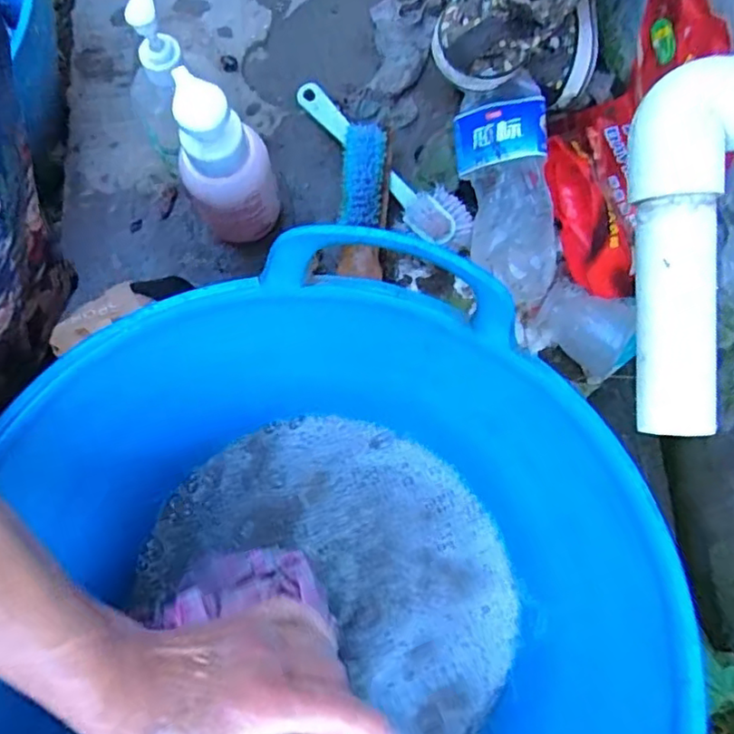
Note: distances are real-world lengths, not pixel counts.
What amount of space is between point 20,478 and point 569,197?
0.459 metres

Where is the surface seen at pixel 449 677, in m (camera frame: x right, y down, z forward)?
(0.060, 0.223, 0.445)

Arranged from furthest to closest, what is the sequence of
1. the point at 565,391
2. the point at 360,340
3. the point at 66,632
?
1. the point at 360,340
2. the point at 565,391
3. the point at 66,632

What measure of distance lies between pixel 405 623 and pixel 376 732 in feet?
0.523

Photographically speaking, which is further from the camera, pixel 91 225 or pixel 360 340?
pixel 91 225

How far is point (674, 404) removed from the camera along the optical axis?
21.5 cm

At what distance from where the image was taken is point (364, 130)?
0.525 metres

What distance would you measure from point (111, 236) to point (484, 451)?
0.372 m

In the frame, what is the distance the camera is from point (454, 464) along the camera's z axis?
474 millimetres

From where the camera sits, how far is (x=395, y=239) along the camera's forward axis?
0.300 metres

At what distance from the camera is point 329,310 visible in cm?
36.7

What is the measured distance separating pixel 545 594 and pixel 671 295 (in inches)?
10.93

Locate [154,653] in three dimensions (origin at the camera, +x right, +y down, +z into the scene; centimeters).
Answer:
(-9.7, 13.1, 28.3)

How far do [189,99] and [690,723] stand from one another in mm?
455

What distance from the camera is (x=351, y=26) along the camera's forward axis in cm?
59.8

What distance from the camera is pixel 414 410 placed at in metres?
0.461

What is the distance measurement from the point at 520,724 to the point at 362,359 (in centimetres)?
26.4

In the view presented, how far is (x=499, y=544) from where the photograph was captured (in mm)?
463

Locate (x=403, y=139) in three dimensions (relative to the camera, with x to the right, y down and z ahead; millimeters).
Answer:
(34, -211, 573)

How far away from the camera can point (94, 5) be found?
61.8cm

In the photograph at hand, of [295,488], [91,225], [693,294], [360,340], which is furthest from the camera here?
[91,225]

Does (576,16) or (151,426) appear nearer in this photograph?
(151,426)
